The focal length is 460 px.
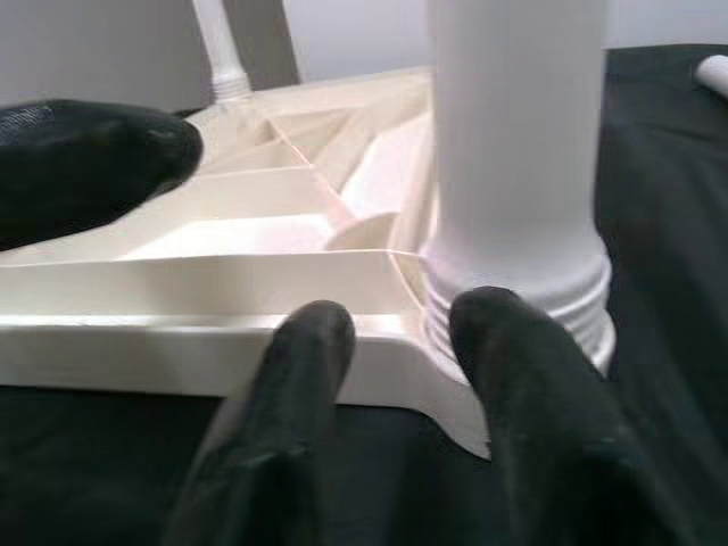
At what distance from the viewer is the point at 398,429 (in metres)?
0.150

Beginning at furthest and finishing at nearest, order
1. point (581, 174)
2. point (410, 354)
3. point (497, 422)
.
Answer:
point (410, 354) > point (581, 174) > point (497, 422)

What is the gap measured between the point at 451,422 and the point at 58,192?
0.119 meters

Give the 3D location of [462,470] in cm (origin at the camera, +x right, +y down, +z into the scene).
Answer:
(2.9, 6.0, 13.5)

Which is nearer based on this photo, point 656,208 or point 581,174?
point 581,174

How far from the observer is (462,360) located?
0.305 feet

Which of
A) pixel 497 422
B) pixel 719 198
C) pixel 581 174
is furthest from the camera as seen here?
pixel 719 198

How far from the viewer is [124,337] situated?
16.8 centimetres

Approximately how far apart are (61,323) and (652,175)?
0.321 meters

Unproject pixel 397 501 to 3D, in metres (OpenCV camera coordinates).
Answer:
(0.010, 0.066, 0.130)

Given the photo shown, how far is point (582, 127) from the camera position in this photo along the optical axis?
9.8cm

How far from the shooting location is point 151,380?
0.176m

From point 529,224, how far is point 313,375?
64 millimetres

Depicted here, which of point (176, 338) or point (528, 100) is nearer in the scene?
point (528, 100)

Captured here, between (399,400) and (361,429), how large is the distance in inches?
0.63

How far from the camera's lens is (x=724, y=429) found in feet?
0.434

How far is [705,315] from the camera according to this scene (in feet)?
0.555

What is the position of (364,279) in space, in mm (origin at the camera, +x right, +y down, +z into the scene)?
(0, 4, 156)

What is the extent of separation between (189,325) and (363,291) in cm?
6.3

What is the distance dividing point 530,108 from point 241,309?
5.07 inches

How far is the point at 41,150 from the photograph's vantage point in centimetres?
8.1

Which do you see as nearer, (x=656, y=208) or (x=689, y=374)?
(x=689, y=374)

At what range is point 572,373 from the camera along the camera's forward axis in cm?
6.6
